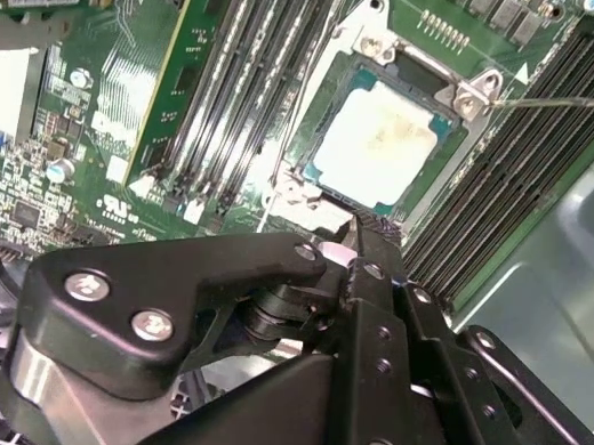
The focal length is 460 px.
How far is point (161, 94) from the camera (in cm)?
16.1
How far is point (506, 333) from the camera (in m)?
0.212
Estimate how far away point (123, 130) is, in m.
0.198
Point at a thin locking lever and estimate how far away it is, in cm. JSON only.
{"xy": [568, 100], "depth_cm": 18.6}
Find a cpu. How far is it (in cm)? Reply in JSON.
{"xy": [375, 145], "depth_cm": 19.3}
